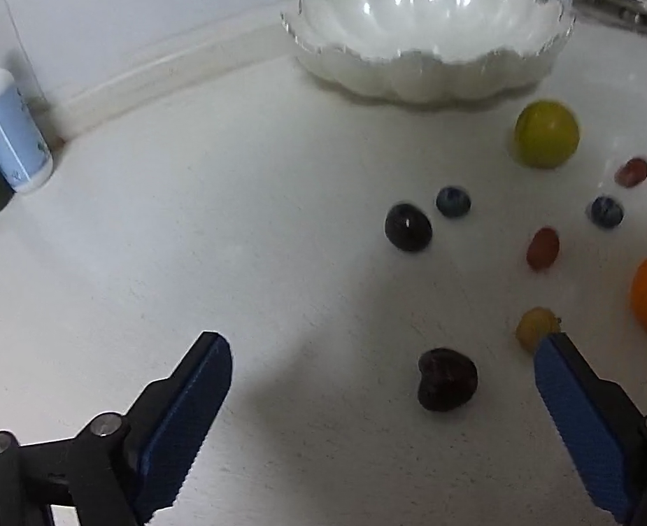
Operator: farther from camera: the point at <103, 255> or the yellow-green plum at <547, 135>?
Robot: the point at <103, 255>
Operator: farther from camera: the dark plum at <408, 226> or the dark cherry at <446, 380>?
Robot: the dark plum
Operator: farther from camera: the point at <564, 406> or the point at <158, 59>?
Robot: the point at <158, 59>
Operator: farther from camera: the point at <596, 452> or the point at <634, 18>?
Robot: the point at <634, 18>
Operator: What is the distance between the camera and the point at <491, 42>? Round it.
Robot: about 0.40 meters
